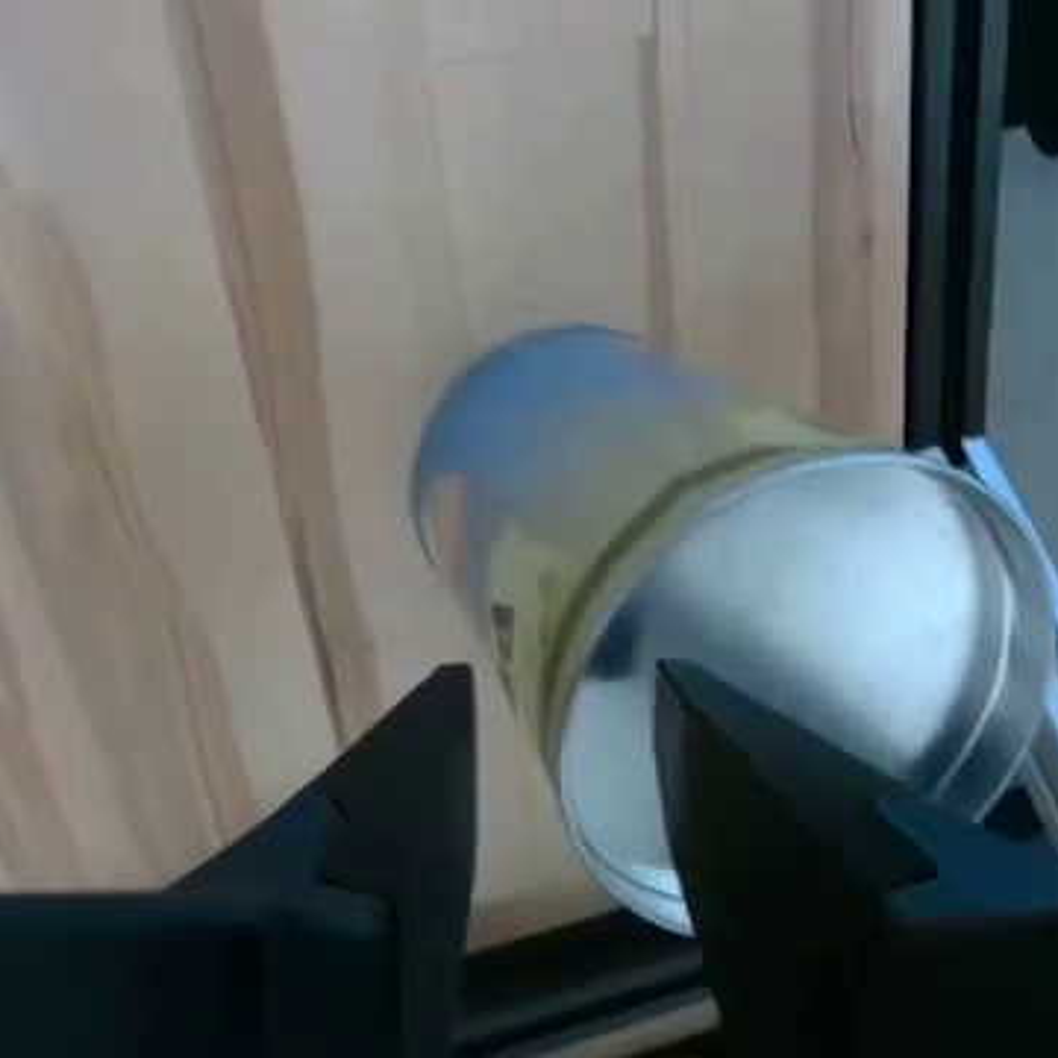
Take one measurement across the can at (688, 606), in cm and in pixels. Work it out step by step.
Real size: about 6.2 cm
Edge pixels: (508, 698), (957, 471)
Size in pixels = sqrt((957 - 508)^2 + (698 - 471)^2) = 503 px
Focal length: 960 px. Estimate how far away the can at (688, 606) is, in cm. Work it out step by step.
Depth = focal length * real size / size in pixels = 960 * 6.2 / 503 = 11.8 cm
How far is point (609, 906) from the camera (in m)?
0.240
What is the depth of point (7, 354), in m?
0.167
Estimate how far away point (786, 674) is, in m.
0.119
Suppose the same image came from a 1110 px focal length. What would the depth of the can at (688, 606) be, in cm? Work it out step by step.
Depth = focal length * real size / size in pixels = 1110 * 6.2 / 503 = 13.7 cm
